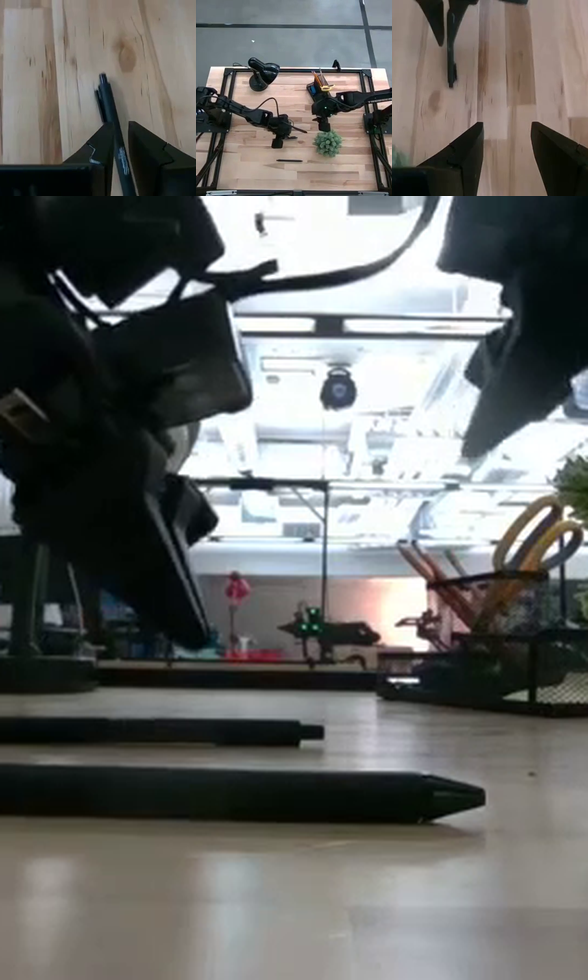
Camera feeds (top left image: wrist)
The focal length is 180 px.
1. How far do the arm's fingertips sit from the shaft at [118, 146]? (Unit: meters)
0.036 m.
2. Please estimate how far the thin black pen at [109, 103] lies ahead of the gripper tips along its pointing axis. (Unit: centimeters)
4.1 cm.
